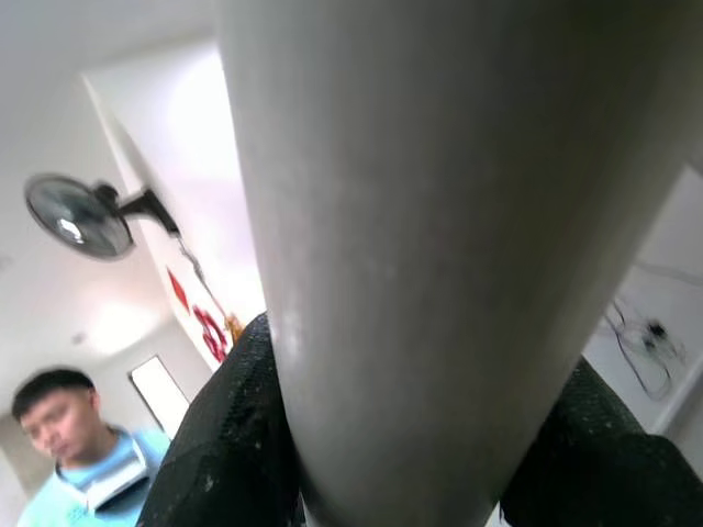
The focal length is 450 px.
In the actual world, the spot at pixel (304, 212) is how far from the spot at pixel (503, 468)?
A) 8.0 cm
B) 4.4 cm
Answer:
B)
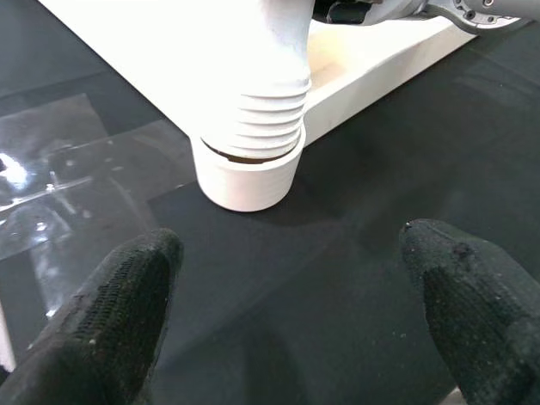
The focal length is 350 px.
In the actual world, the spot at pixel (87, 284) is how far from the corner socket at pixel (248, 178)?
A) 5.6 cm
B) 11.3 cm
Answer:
B)
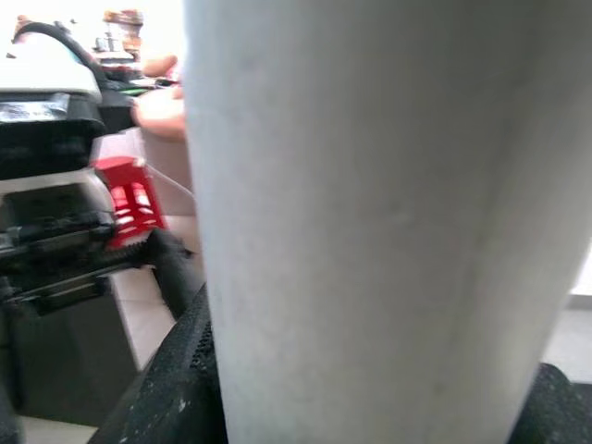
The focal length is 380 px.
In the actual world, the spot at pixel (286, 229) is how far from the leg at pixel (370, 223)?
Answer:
1.1 cm
